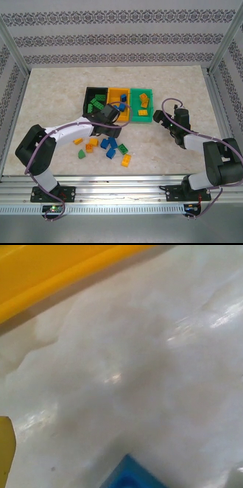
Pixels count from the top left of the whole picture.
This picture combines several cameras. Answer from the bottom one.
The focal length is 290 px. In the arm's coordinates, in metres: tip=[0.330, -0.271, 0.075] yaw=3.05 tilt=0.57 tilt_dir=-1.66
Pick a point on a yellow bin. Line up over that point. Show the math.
Yellow bin: pixel (45, 270)
Where the gripper would land: (130, 405)
Gap right in the picture ~ -0.036 m
Gap up in the picture ~ 0.061 m
Picture right, in the arm's axes = (cos(yaw), sin(yaw)) = (cos(3.05), sin(3.05)) = (-0.996, 0.091)
Picture up, in the arm's axes = (-sin(yaw), cos(yaw)) = (-0.091, -0.996)
Move = gap right * picture right + gap up * picture up = -0.036 * (-0.996, 0.091) + 0.061 * (-0.091, -0.996) = (0.030, -0.064) m
Goal = tip + move = (0.330, -0.271) + (0.030, -0.064) = (0.360, -0.335) m
Length of the move = sqrt(0.030**2 + (-0.064)**2) = 0.071 m
Lined up before the move (within 0.02 m)? 0.071 >= 0.02, so no
